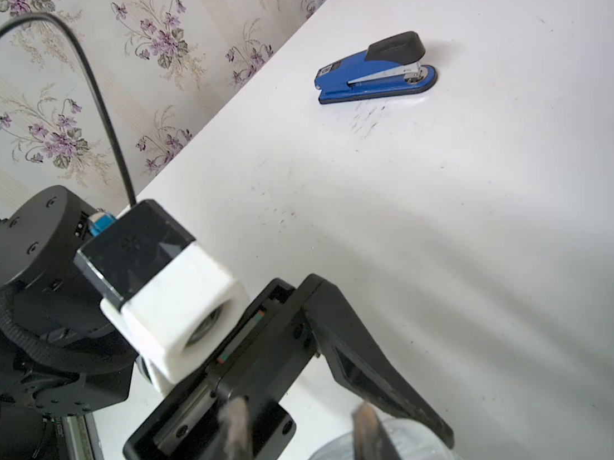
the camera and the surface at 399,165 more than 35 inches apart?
no
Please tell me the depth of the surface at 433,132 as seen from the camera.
16.2 inches
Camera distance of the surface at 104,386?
9.3 inches
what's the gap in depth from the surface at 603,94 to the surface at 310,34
11.4 inches
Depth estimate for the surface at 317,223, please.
16.4 inches
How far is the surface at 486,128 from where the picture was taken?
15.1 inches
